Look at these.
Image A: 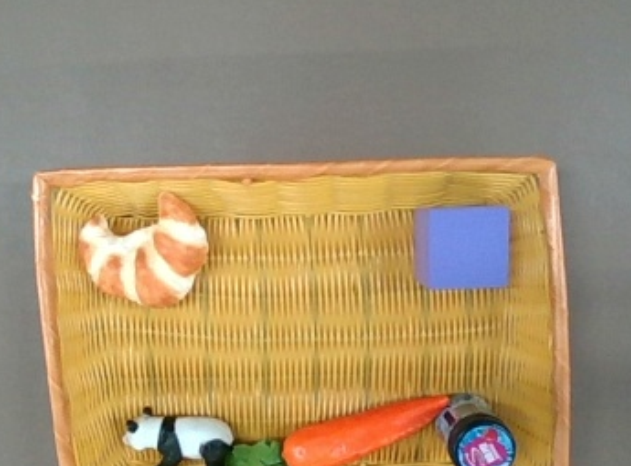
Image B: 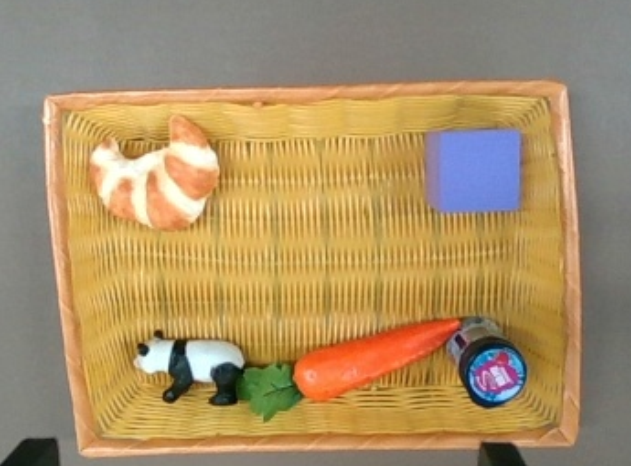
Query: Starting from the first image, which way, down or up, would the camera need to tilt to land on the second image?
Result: Down
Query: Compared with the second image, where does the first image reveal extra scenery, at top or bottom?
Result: Top
